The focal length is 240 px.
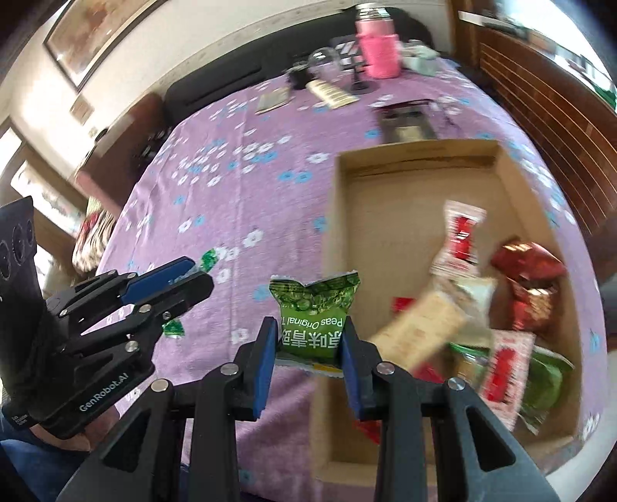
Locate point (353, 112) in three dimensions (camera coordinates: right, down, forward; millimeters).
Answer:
(78, -254, 345)

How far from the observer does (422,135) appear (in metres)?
0.263

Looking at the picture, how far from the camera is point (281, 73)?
3.605ft

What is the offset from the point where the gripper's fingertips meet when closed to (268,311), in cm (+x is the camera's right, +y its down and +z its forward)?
(-4.0, 1.4, 10.1)

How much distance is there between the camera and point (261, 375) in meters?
0.079

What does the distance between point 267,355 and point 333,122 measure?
37.5 cm

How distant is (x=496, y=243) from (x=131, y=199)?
0.752 m

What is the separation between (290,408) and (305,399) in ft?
0.053

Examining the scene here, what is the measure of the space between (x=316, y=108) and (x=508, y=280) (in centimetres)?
42.6

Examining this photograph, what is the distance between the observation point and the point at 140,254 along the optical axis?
1.199ft

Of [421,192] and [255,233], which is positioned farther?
[255,233]

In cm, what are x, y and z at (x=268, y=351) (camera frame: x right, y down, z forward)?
(-1.6, 3.8, 9.5)

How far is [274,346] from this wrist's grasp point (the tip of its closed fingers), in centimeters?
2.9

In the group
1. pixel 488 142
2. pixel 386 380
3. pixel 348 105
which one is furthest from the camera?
pixel 348 105

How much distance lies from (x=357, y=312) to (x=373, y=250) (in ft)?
0.201

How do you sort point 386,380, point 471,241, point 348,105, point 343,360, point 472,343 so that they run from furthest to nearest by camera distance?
1. point 348,105
2. point 471,241
3. point 472,343
4. point 343,360
5. point 386,380

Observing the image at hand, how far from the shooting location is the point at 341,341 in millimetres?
103

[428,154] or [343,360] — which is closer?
[343,360]

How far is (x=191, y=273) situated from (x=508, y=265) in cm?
25.0

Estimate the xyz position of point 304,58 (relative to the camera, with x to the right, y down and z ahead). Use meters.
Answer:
(-0.017, -1.208, 1.030)

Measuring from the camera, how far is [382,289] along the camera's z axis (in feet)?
0.644

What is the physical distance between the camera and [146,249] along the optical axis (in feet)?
1.196

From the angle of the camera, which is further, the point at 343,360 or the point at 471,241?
the point at 471,241

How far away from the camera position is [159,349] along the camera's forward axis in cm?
25.0

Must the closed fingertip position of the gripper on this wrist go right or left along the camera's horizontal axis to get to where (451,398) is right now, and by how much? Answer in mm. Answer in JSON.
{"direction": "right", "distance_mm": 45}

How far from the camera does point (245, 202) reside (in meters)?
0.320

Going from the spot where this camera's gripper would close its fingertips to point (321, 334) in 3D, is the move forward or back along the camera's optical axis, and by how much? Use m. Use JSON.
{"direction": "back", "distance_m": 0.024}
